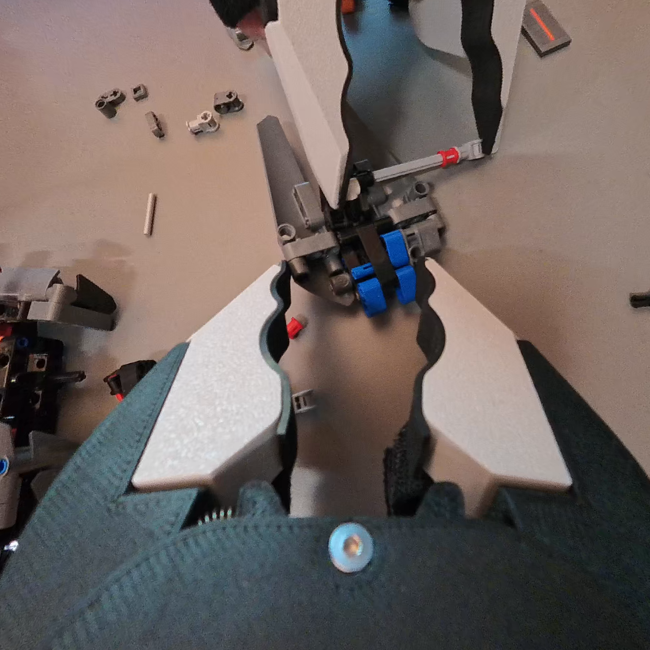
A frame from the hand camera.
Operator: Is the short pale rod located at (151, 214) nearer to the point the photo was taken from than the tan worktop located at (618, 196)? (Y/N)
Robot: N.
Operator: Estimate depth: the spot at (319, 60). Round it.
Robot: 11 centimeters.
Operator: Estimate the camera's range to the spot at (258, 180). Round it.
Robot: 19 centimeters.
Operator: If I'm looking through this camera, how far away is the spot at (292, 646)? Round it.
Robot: 4 centimeters.
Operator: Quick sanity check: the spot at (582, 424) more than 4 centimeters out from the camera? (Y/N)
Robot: Y.
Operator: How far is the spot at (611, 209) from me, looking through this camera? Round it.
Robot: 14 centimeters.
